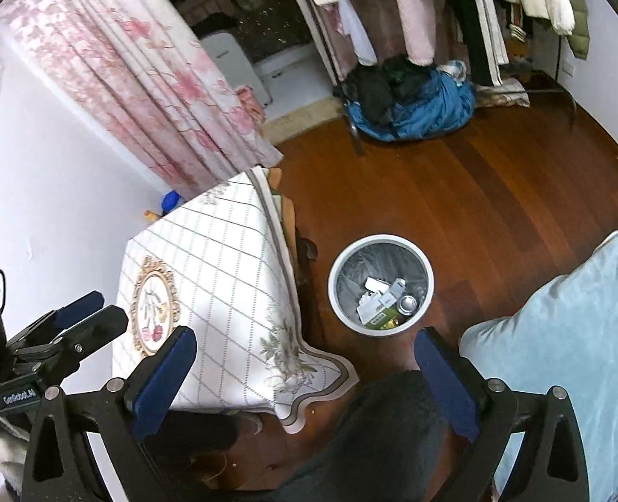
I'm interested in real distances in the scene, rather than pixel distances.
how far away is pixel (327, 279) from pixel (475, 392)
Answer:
34.4 in
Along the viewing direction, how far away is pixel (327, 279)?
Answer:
36.7 in
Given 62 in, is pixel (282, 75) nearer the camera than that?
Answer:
no
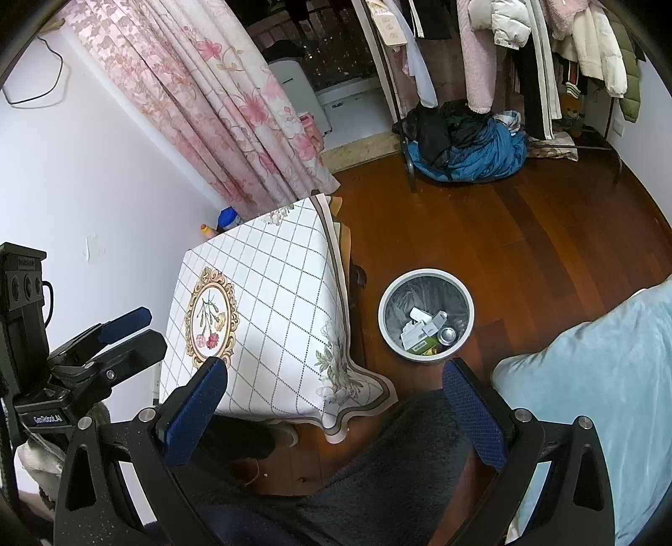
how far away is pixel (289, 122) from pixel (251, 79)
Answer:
11.3 in
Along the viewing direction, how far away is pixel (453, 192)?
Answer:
42.2 in
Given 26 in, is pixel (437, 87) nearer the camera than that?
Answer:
no
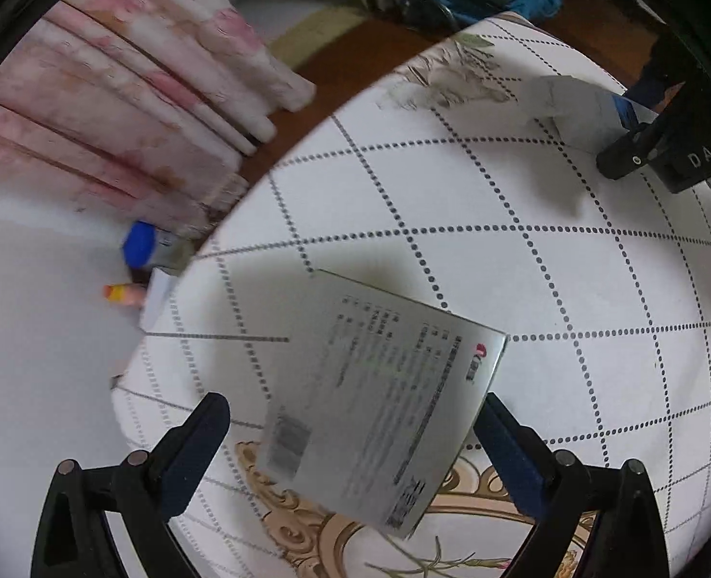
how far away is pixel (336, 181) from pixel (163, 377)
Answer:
7.3 in
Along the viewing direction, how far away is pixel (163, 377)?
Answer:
7.2 in
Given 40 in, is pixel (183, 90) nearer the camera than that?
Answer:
yes
